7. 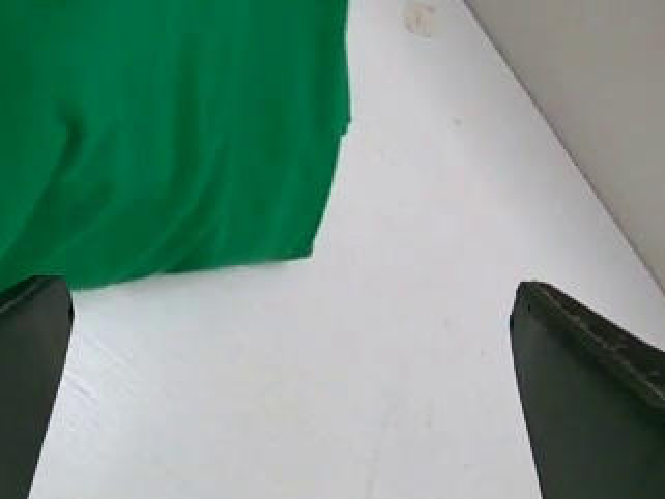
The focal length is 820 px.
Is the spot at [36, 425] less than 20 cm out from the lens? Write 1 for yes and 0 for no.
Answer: 1
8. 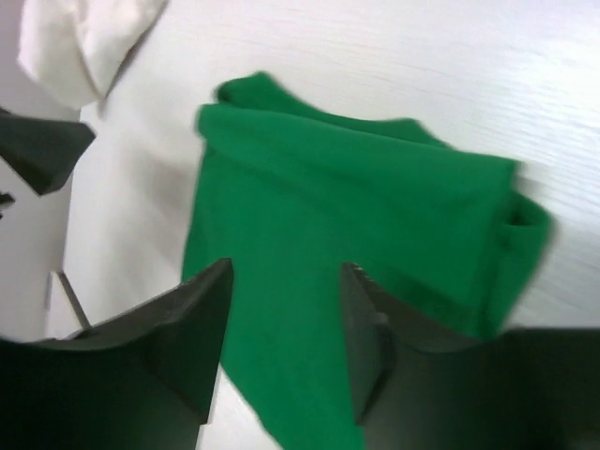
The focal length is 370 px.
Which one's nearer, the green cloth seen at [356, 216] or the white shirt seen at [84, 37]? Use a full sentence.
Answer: When the green cloth seen at [356, 216] and the white shirt seen at [84, 37] are compared by distance to the camera, the closer is the green cloth.
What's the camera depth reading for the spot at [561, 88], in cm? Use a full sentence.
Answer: From where the picture was taken, the spot at [561, 88] is about 15.1 cm away.
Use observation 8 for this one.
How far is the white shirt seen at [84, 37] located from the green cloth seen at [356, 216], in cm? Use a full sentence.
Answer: Measured point to point, the white shirt seen at [84, 37] and the green cloth seen at [356, 216] are 43.0 cm apart.
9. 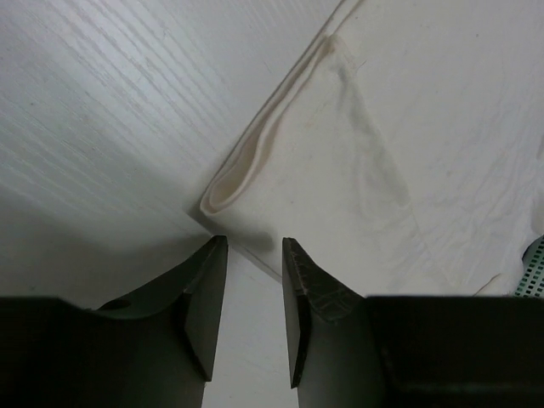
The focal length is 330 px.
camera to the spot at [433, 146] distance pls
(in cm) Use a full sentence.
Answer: As far as I can tell, the spot at [433, 146] is 26.5 cm from the camera.
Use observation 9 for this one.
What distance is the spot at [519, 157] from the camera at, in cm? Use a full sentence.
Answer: In camera coordinates, the spot at [519, 157] has a depth of 42.8 cm.
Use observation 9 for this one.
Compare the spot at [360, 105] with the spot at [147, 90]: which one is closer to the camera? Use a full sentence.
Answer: When the spot at [360, 105] and the spot at [147, 90] are compared by distance to the camera, the closer is the spot at [147, 90].
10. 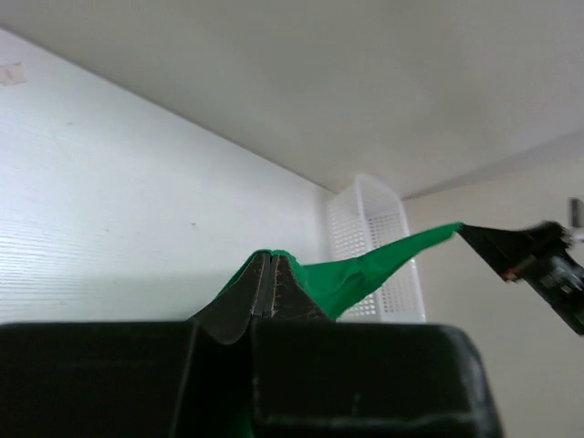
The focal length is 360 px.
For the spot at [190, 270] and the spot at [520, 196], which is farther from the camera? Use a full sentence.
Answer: Of the spot at [190, 270] and the spot at [520, 196], the one sitting further away is the spot at [520, 196].
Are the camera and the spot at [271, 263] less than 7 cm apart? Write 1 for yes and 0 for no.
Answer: 0
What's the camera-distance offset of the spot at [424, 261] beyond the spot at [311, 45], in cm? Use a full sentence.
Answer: Along the optical axis, the spot at [424, 261] is offset behind the spot at [311, 45] by 45.7 cm.
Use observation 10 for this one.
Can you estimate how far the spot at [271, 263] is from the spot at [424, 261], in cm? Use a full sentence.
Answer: The estimated distance from the spot at [271, 263] to the spot at [424, 261] is 85.9 cm.
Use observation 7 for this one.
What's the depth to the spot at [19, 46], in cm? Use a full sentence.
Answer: As far as I can tell, the spot at [19, 46] is 22.0 cm from the camera.
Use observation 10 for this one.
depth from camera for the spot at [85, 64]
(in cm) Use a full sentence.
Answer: The distance between the lens and the spot at [85, 64] is 43.9 cm.
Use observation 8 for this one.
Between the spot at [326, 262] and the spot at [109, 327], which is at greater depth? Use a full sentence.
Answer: Between the spot at [326, 262] and the spot at [109, 327], the object deeper in the scene is the spot at [326, 262].
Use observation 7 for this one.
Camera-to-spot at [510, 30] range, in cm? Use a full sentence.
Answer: The camera sees the spot at [510, 30] at a depth of 55.4 cm.
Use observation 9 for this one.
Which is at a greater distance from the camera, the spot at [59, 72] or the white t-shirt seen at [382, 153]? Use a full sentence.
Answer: Comparing the white t-shirt seen at [382, 153] and the spot at [59, 72], the more distant object is the white t-shirt seen at [382, 153].
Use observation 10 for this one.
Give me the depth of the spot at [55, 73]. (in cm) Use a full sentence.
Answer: As far as I can tell, the spot at [55, 73] is 40.1 cm from the camera.
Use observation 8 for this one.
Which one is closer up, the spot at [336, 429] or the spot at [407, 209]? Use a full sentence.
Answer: Of the spot at [336, 429] and the spot at [407, 209], nearest the camera position is the spot at [407, 209].
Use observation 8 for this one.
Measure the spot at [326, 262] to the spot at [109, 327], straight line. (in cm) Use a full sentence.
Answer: The spot at [326, 262] and the spot at [109, 327] are 16.0 cm apart.
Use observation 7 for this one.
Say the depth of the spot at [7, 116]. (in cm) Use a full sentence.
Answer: In camera coordinates, the spot at [7, 116] has a depth of 21.9 cm.
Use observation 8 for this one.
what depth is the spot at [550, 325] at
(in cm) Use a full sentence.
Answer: Looking through the camera, the spot at [550, 325] is about 15.5 cm away.
